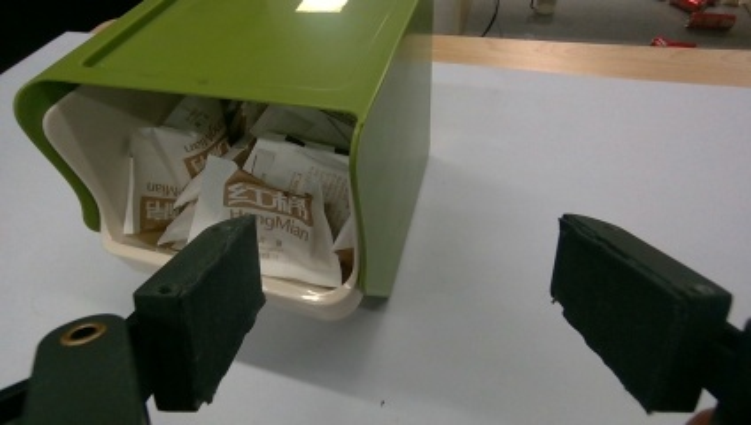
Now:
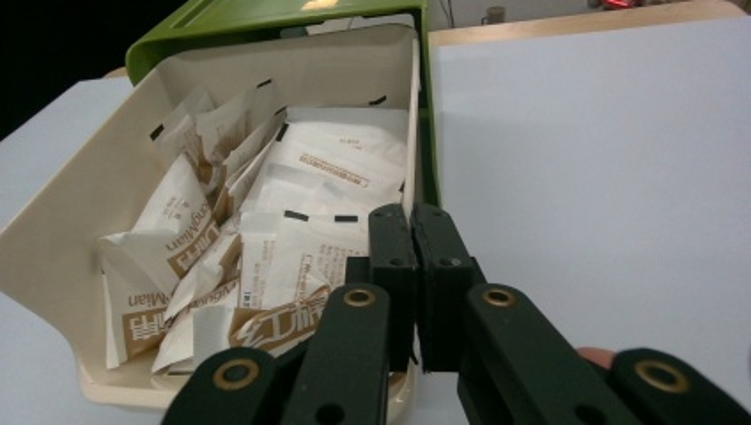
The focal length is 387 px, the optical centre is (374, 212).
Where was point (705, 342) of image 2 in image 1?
out of view
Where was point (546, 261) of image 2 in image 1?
[486, 387]
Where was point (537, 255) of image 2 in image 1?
[478, 377]
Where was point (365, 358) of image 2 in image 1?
on the gripper
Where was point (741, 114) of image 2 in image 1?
out of view
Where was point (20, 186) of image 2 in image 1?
out of view
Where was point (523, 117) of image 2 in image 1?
[515, 182]
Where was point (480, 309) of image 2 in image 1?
on the gripper
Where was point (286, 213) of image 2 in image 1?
moved
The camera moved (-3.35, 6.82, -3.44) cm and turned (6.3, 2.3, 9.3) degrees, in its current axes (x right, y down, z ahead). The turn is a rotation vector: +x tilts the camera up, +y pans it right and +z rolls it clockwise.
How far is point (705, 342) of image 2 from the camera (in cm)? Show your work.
Same point in image 1: out of view, so can't triangulate
Depth by eye ≈ 17.0 cm
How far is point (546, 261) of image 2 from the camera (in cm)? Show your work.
Same point in image 1: (486, 387)
Lens distortion: small
Corrected for the turn = (486, 387) rotated by (-6.3, -2.3, -9.3) degrees = (506, 418)
Parallax in y = 418 - 261 = 157 px
Pixels from centre = 418 - 212 = 206 px
Depth = (focal length × move down - pixels from centre × move ahead) / parallax = (387 × 6.82 - 206 × (-3.44)) / 157 = (2639.34 - (-708.64)) / 157 = 3347.98 / 157 = 21.3 cm
